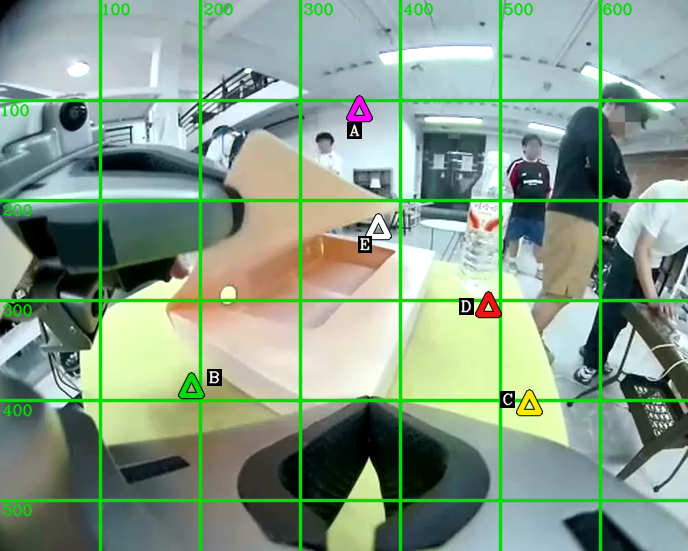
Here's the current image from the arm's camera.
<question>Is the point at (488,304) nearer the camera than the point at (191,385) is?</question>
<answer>No</answer>
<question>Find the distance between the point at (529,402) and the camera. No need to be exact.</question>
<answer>~12cm</answer>
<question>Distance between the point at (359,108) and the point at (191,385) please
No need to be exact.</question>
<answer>~499cm</answer>
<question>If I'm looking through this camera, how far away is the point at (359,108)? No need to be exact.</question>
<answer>~368cm</answer>
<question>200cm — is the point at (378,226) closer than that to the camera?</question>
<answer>No</answer>
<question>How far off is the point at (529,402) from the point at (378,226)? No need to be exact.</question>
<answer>~420cm</answer>
